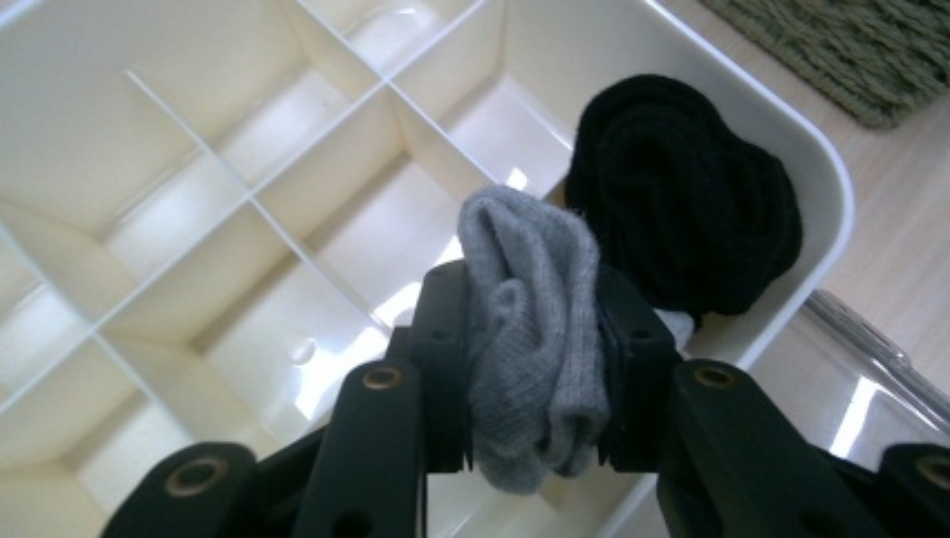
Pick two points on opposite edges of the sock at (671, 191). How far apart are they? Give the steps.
Actual span ≈ 6.5 cm
Endpoints: (585, 109), (766, 282)
Span in pixels = √((766 − 585)² + (282 − 109)²) = 250 px
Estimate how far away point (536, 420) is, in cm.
8.1
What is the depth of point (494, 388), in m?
0.083
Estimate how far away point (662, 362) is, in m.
0.074
